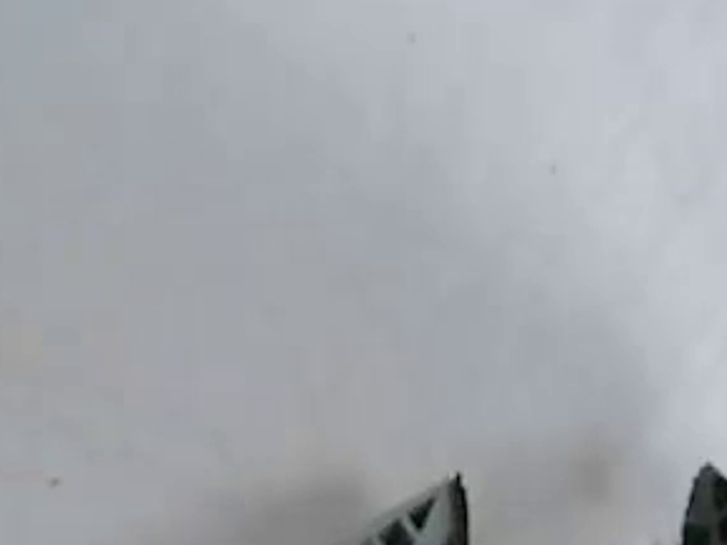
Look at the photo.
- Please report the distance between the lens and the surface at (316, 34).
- around 5.5 inches
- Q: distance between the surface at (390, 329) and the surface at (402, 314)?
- around 0.1 inches
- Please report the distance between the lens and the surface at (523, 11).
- around 5.4 inches
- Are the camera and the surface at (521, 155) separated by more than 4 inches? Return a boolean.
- true
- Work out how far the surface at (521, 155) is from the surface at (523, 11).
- around 0.7 inches
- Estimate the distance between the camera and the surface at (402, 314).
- around 5.4 inches
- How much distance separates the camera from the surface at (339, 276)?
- around 5.4 inches
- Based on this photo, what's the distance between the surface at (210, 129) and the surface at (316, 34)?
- around 0.7 inches
